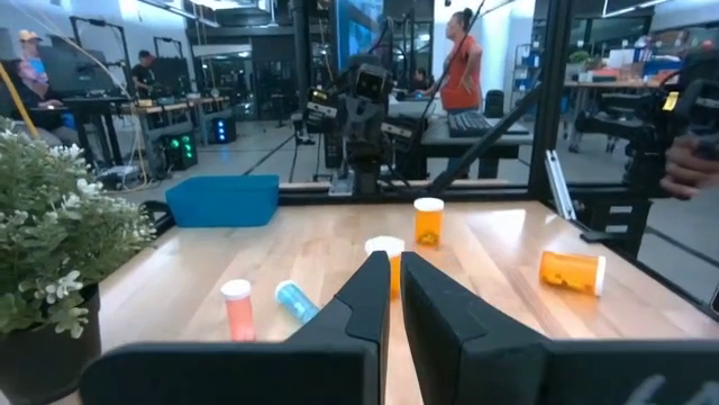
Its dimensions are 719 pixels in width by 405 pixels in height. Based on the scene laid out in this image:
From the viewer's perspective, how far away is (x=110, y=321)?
1.305 ft

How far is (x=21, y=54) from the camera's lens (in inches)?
130.70

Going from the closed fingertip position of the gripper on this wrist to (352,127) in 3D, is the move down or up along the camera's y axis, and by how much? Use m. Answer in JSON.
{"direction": "up", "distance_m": 0.135}

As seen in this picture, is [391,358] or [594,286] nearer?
[391,358]

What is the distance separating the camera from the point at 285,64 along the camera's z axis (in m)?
4.372

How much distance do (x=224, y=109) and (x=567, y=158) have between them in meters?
4.071

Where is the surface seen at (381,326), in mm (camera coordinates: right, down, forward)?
(3, 21, 64)

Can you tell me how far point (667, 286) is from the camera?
440 mm

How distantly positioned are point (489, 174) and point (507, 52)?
3.174 meters

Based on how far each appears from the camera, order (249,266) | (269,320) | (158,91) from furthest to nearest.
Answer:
(158,91), (249,266), (269,320)

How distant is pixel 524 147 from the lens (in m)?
1.031

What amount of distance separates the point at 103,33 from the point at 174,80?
0.787 metres

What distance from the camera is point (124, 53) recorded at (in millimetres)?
4015

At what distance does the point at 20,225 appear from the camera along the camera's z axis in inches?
9.33

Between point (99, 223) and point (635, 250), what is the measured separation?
93.7cm

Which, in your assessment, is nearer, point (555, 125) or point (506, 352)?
point (506, 352)

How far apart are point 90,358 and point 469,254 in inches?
17.96

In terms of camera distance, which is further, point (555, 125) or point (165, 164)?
point (165, 164)

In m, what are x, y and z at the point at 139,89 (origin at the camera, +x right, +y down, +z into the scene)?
(-2.464, -1.286, 3.988)

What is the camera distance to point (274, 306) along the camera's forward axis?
0.420m

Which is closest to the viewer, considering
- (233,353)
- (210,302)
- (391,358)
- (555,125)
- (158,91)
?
(233,353)

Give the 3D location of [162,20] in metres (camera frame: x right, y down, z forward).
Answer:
(-2.350, -2.169, 4.225)

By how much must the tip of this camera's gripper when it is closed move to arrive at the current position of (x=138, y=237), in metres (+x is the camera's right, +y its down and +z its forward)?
(-0.195, 0.008, 0.189)

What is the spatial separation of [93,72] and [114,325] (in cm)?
438.8

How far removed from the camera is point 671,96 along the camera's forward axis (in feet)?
2.245

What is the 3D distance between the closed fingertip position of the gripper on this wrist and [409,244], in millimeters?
469

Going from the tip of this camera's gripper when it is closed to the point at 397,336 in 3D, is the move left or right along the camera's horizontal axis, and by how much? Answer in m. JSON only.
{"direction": "right", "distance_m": 0.025}
